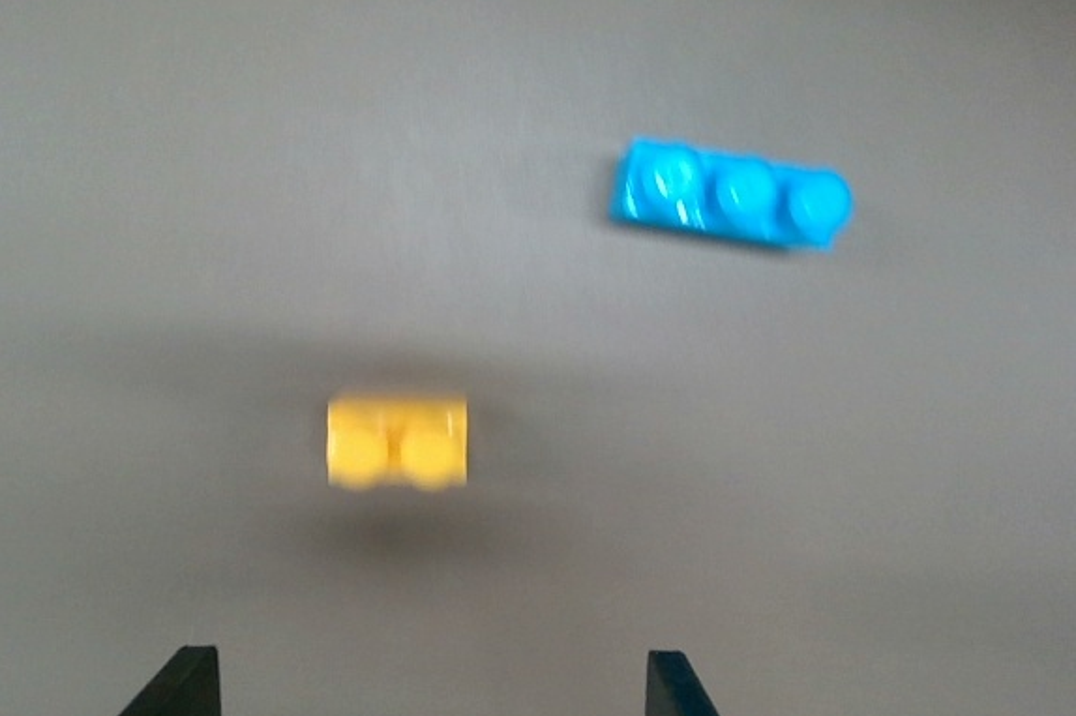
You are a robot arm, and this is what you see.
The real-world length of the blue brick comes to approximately 0.098 metres.
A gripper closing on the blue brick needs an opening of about 0.035 metres.
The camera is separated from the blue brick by 0.301 metres.
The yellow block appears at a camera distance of 0.317 metres.
